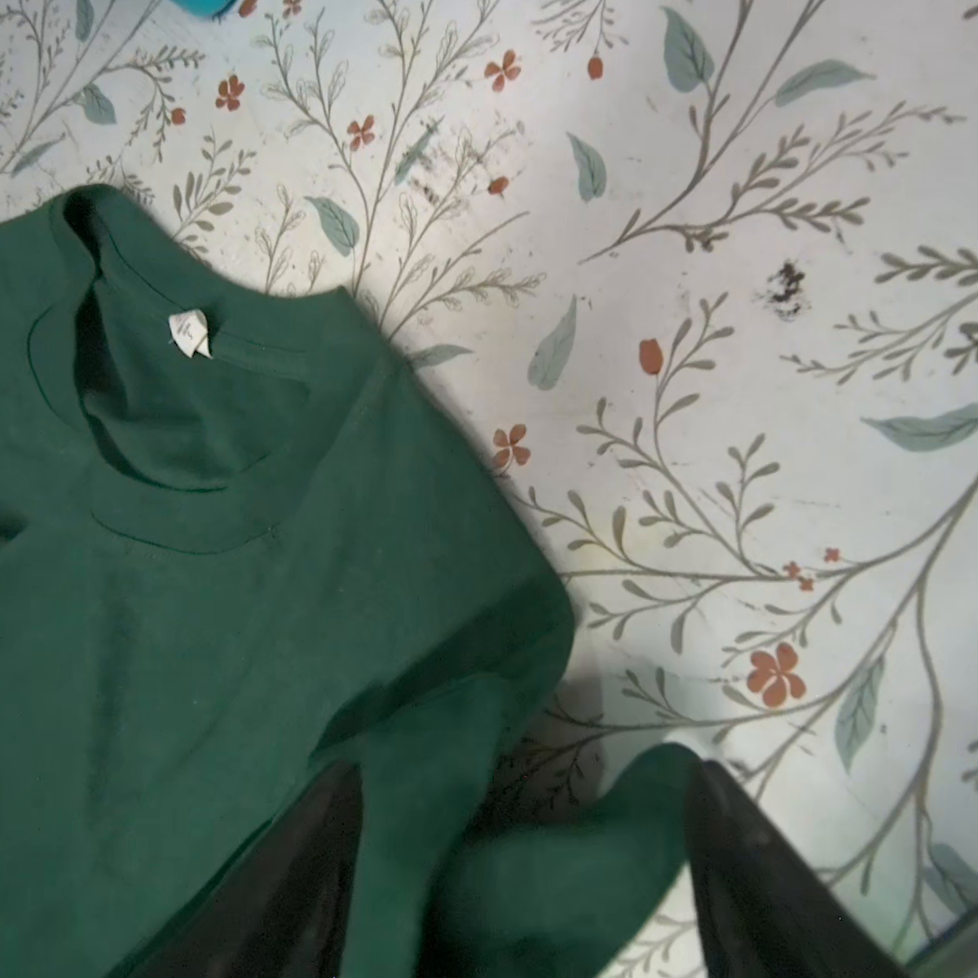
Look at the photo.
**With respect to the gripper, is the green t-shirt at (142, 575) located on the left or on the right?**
left

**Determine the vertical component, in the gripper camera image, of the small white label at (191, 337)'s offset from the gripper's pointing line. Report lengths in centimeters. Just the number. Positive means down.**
-3.2

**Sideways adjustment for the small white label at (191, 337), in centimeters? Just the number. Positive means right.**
-13.8

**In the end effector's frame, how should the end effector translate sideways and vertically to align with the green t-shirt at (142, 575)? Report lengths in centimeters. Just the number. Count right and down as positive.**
-15.8, 5.1

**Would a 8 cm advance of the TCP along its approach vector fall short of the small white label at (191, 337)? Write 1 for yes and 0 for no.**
1

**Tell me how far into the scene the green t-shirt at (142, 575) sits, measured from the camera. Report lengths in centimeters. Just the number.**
23.0

